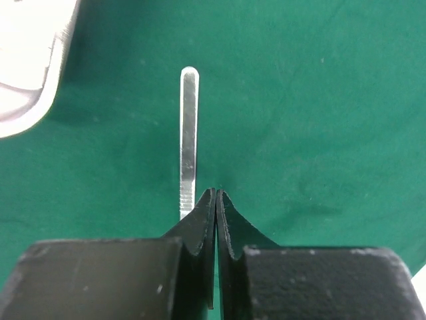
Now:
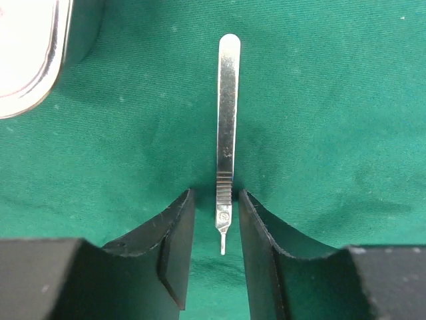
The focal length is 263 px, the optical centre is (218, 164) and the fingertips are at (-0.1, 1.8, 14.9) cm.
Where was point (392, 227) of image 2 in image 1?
[328, 227]
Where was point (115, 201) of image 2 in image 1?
[84, 214]
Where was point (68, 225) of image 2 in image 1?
[38, 236]
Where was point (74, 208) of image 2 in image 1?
[44, 221]
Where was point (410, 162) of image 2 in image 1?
[340, 173]
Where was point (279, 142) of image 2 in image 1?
[232, 156]
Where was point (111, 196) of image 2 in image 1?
[81, 209]
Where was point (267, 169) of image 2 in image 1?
[224, 180]
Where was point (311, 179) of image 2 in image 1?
[261, 188]
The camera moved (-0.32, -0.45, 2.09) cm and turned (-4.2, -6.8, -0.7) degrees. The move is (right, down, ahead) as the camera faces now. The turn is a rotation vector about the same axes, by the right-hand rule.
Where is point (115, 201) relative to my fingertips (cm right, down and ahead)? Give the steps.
In image 1: (84, 214)
Lens distortion: small, but the point shifts too little to triangulate reliably
Depth ≈ 14.7 cm
Right of the camera = (x - centre x) * depth / focal length = (115 - 218) * 14.7 / 263 = -5.8 cm
Down from the camera = (y - centre y) * depth / focal length = (201 - 164) * 14.7 / 263 = 2.1 cm
From the fingertips = (right, down, depth) - fingertips = (-5.8, 2.1, 14.7) - (-0.1, 1.8, 14.9) = (-5.7, 0.3, -0.2) cm
Between the fingers? no
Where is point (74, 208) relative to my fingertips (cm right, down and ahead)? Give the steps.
In image 1: (44, 221)
Lens distortion: small, but the point shifts too little to triangulate reliably
Depth ≈ 14.9 cm
Right of the camera = (x - centre x) * depth / focal length = (74 - 218) * 14.9 / 263 = -8.2 cm
Down from the camera = (y - centre y) * depth / focal length = (208 - 164) * 14.9 / 263 = 2.5 cm
From the fingertips = (right, down, depth) - fingertips = (-8.2, 2.5, 14.9) - (-0.1, 1.8, 14.9) = (-8.1, 0.7, 0.0) cm
Between the fingers? no
